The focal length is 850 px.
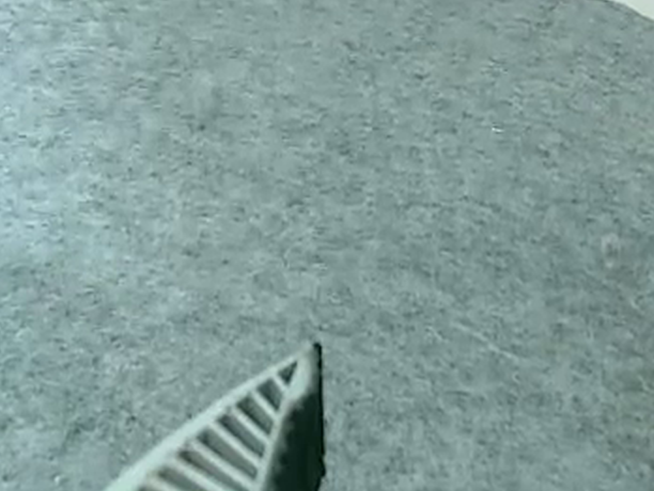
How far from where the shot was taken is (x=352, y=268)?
33.1cm

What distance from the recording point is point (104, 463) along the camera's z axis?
0.891ft

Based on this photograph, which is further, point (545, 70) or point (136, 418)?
point (545, 70)

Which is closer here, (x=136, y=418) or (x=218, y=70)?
(x=136, y=418)

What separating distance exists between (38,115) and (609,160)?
257mm

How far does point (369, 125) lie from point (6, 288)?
0.17 metres

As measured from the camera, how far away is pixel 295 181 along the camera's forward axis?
35.9 centimetres

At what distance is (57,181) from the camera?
34.7cm

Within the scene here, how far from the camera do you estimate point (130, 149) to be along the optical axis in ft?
1.19

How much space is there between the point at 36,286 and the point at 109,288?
24 mm

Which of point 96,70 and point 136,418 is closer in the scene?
point 136,418

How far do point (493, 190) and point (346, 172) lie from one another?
6.6 cm

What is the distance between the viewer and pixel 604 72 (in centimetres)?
44.0

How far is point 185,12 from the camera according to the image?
1.431ft

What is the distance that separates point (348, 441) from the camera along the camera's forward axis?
28.1 centimetres

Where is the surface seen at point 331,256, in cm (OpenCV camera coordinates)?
(0.2, 0.4, 33.3)

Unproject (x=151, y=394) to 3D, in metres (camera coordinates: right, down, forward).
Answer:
(-0.057, 0.049, 0.288)

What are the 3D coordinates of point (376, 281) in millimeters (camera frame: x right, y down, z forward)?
(19, 14, 328)

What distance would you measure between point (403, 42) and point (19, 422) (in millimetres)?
263

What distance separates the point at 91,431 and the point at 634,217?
244mm

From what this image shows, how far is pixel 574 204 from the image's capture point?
37.3 cm
